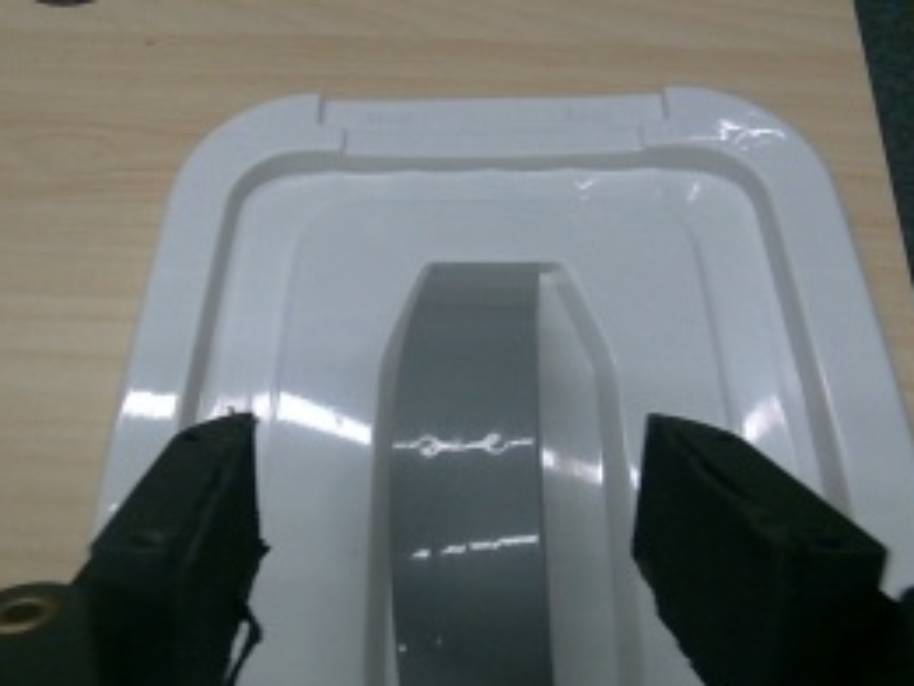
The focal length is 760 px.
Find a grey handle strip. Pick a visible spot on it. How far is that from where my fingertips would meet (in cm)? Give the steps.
Where the fingertips would meet: pixel (444, 463), depth ~ 11.2 cm
Grey handle strip: pixel (478, 526), depth ~ 11.8 cm
Forward = object depth - fingertip depth = 11.8 - 11.2 = 0.6 cm
Right of the fingertips ~ 0.6 cm
Down from the fingertips ~ 1.0 cm
Straight-line distance = sqrt(forward**2 + right**2 + down**2) = sqrt(0.6**2 + 0.6**2 + 1.0**2) = 1.3 cm
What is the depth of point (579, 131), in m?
0.20
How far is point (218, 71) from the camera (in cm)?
23.4
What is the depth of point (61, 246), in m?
0.21
